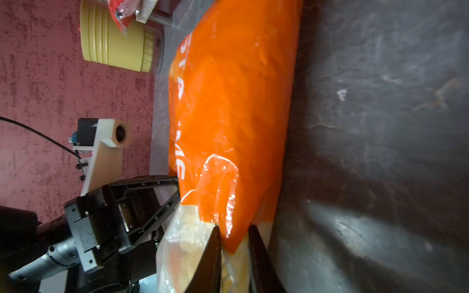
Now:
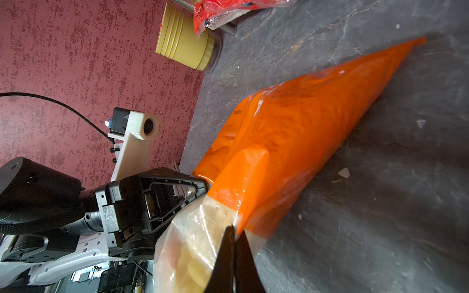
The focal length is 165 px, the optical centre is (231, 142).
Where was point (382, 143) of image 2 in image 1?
[307, 127]
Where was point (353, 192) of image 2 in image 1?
[287, 194]
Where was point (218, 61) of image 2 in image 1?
[163, 58]
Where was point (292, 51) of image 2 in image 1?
hidden
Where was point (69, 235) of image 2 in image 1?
moved
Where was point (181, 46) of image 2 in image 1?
[113, 48]
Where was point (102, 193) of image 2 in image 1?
moved
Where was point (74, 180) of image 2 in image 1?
moved
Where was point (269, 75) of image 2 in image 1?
hidden
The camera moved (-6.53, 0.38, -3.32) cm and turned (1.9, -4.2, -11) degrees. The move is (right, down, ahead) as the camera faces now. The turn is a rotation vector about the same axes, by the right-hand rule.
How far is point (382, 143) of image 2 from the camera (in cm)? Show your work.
Same point in image 1: (307, 127)
Lens distortion: small
Without the rotation = (307, 127) rotated by (-1.9, 4.2, 11) degrees = (323, 148)
Shift in x = 323 - 382 = -59 px
Pixels from centre = 323 - 231 = 92 px
Depth = (focal length × move right - pixels from centre × move ahead) / shift = (165 × (-6.53) - 92 × (-3.32)) / (-59) = (-1077.45 - (-305.44)) / (-59) = -772.01 / (-59) = 13.1 cm
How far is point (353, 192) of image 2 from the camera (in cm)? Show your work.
Same point in image 1: (287, 194)
Lens distortion: small
Without the rotation = (287, 194) rotated by (-1.9, 4.2, 11) degrees = (290, 213)
Shift in x = 290 - 353 = -63 px
Pixels from centre = 290 - 231 = 59 px
Depth = (focal length × move right - pixels from centre × move ahead) / shift = (165 × (-6.53) - 59 × (-3.32)) / (-63) = (-1077.45 - (-195.88)) / (-63) = -881.57 / (-63) = 14.0 cm
